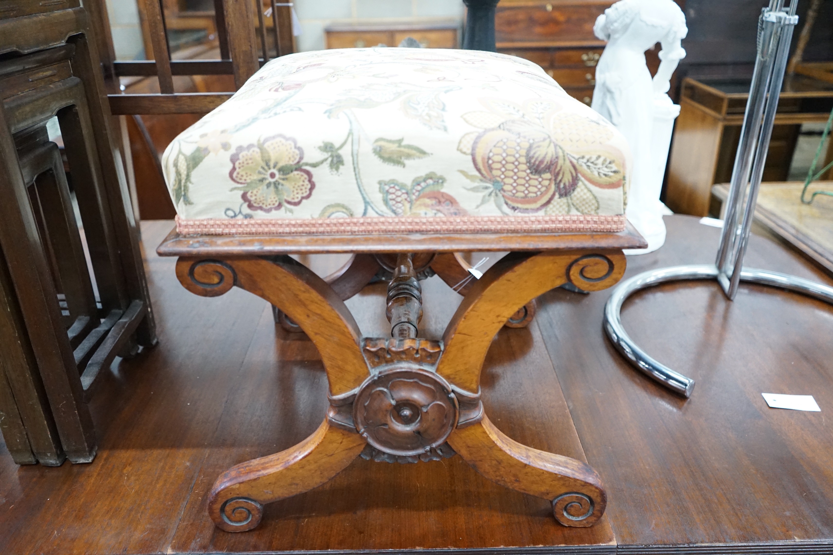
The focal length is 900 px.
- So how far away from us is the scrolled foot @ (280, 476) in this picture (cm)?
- Looks like 98.5 centimeters.
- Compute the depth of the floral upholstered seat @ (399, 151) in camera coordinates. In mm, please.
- 830 millimeters, roughly.
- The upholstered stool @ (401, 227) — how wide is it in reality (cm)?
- Looks like 43.6 centimeters.
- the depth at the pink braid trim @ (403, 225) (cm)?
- About 85.1 centimeters from the camera.
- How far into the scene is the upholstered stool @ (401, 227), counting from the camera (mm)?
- The upholstered stool @ (401, 227) sits about 852 millimeters away.
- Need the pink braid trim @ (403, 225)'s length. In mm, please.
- close to 424 millimeters
